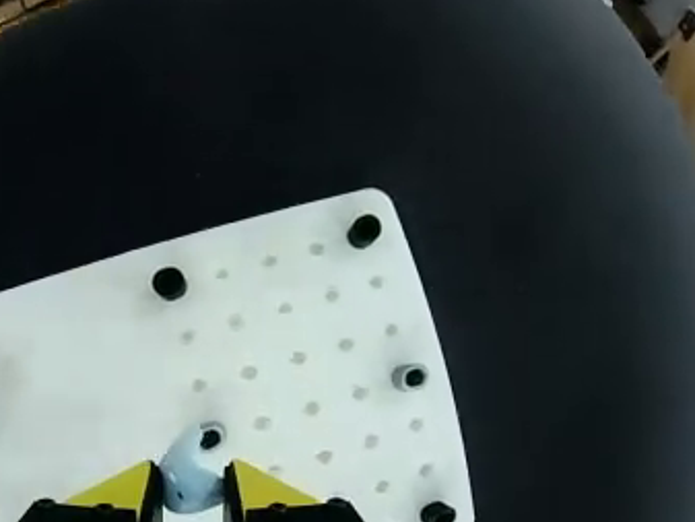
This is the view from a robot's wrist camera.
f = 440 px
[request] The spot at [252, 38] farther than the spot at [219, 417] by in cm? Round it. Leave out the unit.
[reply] 6
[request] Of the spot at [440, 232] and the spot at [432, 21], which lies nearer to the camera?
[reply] spot at [440, 232]
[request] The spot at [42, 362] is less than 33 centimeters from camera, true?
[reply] Yep
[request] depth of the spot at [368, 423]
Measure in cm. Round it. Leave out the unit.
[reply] 16
